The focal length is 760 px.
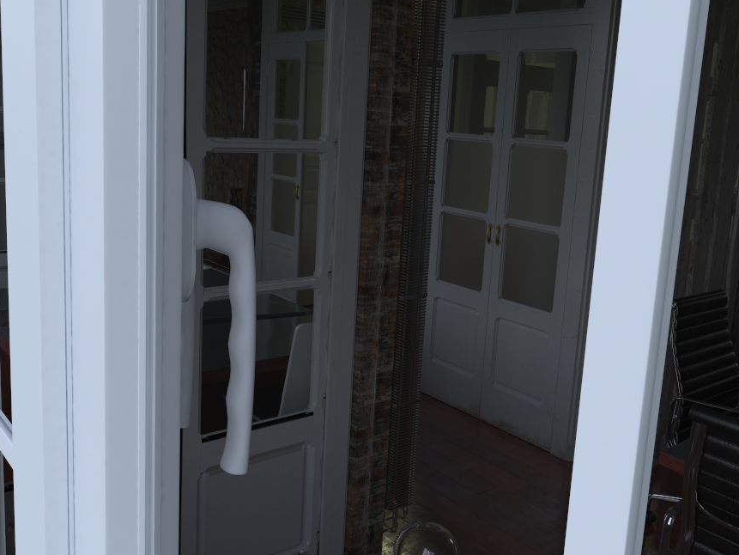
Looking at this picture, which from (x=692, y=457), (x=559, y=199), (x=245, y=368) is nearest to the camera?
(x=245, y=368)

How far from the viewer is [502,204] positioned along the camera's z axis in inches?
162

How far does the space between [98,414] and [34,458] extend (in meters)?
0.08

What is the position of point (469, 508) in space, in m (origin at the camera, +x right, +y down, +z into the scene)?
(0.44, 1.02, 3.43)

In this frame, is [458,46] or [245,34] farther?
[458,46]

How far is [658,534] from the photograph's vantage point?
3289 millimetres

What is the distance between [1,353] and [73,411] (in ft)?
5.37

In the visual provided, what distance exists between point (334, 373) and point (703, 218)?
2.23 metres

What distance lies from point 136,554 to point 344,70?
6.74 ft

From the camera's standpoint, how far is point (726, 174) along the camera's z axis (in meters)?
3.81

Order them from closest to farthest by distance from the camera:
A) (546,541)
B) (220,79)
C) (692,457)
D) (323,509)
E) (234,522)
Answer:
1. (692,457)
2. (220,79)
3. (234,522)
4. (323,509)
5. (546,541)

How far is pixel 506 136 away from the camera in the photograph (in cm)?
404

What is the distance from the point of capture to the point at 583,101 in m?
3.64

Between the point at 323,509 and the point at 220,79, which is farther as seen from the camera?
the point at 323,509

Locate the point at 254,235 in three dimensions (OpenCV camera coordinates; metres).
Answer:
(-0.34, -0.13, 2.27)

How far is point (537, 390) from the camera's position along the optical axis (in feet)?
13.3

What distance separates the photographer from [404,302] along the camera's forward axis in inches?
103

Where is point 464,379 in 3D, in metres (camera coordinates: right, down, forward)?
(0.56, 0.59, 4.47)

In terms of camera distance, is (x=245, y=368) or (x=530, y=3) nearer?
(x=245, y=368)

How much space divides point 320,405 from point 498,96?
223cm

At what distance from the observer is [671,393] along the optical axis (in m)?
5.01

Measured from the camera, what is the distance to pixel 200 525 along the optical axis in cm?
237

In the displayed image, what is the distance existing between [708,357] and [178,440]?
322 centimetres
